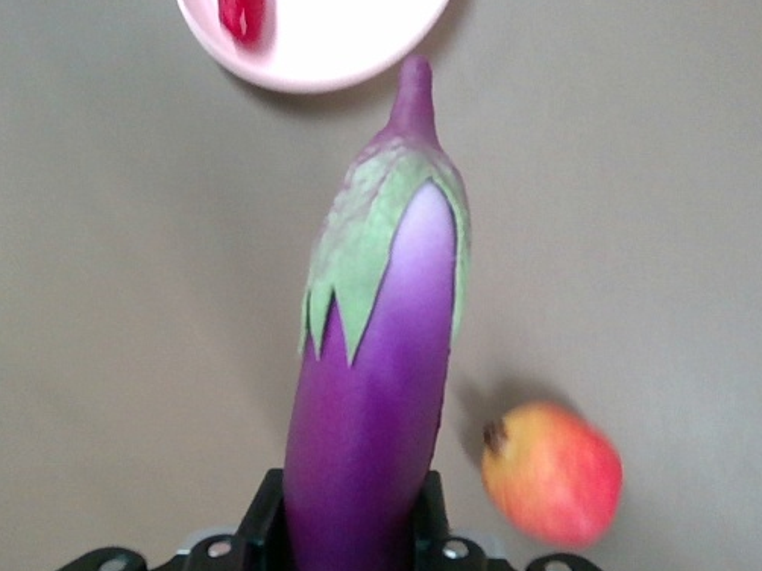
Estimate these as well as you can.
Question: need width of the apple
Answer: about 3.1 inches

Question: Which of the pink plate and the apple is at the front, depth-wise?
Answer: the apple

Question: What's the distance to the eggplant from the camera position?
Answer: about 4.7 inches

